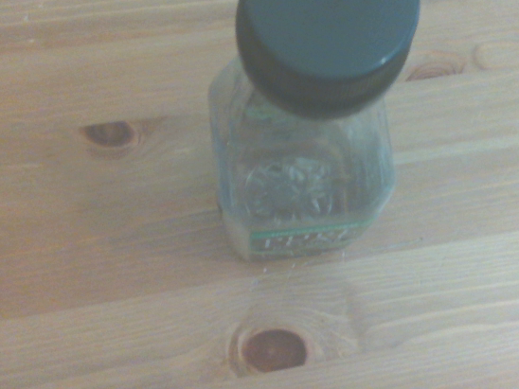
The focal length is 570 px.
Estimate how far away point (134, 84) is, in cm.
31.0
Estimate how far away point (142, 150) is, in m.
0.300
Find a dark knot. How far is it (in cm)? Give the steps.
Location: (273, 347)
Endpoints: (244, 355), (304, 344)
Size in the image = √((304 − 244)² + (355 − 344)²) = 61 px
True size ≈ 2.9 cm
Depth = focal length × true size / size in the image = 570 × 2.9 / 61 = 27.1 cm
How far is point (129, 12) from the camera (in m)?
0.321
